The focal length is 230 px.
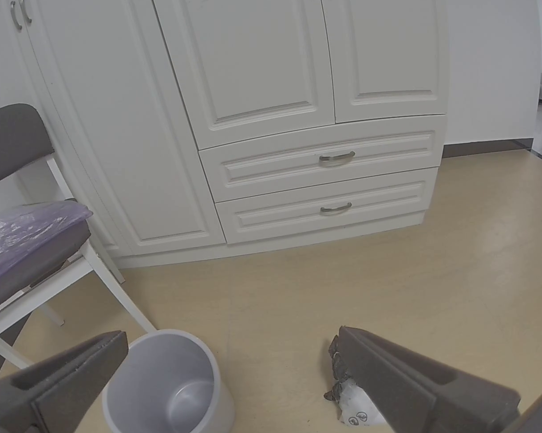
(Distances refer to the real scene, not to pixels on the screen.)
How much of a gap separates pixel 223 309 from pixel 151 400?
1.160 feet

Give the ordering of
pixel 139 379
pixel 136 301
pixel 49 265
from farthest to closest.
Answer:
pixel 136 301 → pixel 139 379 → pixel 49 265

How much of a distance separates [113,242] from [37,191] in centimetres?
37.7

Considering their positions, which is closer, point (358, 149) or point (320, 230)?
point (358, 149)

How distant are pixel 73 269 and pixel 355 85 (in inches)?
32.58

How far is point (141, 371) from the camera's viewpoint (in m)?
0.38

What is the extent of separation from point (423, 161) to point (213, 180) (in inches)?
27.50

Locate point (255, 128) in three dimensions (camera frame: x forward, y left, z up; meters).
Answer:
(0.612, 0.036, 0.240)

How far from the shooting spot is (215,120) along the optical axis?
0.58m

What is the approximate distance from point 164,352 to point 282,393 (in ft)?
0.98

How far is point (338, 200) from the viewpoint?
2.545 ft

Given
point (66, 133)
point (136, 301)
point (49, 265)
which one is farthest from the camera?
point (136, 301)

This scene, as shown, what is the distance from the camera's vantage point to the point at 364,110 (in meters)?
0.61

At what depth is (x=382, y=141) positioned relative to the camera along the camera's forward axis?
671 mm

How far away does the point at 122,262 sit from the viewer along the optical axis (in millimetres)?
861

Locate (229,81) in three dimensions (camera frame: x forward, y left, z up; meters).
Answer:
(0.534, 0.095, 0.345)

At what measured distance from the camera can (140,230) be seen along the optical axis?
30.22 inches

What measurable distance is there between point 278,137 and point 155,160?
1.209 feet

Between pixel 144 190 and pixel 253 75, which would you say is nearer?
pixel 253 75

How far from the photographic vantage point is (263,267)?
83.7 cm

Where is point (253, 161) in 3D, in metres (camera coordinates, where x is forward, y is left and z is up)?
(0.664, 0.049, 0.161)

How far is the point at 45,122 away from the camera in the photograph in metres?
0.48

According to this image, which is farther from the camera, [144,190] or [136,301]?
[136,301]
